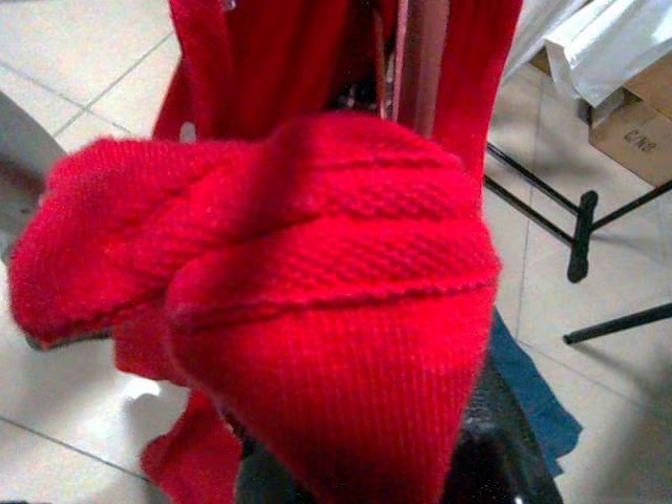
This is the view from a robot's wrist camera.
What's the depth of pixel 541,379 in this frame? Report lengths in centimeters.
Answer: about 91.1 cm
What is the depth value of pixel 583,418? Report lengths in centimeters.
Answer: about 91.7 cm
How far does pixel 605,416 lie from the point of view of this shot? Report lengths in centimeters.
Answer: about 93.1 cm
how far pixel 594,467 from pixel 541,379
Report lengths in centimeters.
Answer: about 20.5 cm
Is pixel 539,332 less than 66 cm from the camera? Reply YES or NO.
Answer: NO
Depth of pixel 594,467 from the viewer? Report lengths in centimeters.
Answer: about 88.4 cm
Is pixel 95,443 in front of pixel 562,340, as seen from the camera? Reply YES or NO.
Answer: YES
how far between pixel 583,418 and pixel 95,443
Report lengths in centimeters.
Answer: about 95.7 cm
